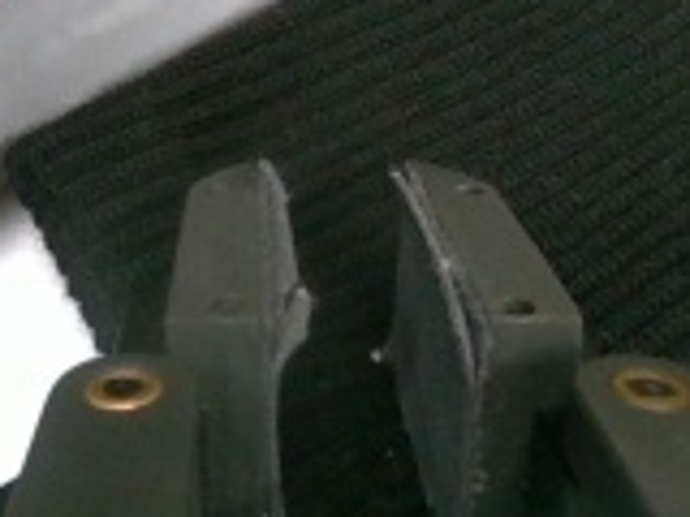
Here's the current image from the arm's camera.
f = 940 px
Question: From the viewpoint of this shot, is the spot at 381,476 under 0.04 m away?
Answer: no

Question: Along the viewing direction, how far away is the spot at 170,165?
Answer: 0.100 m

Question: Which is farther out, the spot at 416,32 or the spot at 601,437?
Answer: the spot at 416,32

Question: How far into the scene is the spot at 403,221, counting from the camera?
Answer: 0.093 m

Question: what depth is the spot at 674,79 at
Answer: 0.116 m

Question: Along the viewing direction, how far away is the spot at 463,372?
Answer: 0.077 m

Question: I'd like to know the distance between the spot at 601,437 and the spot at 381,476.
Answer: 0.029 m

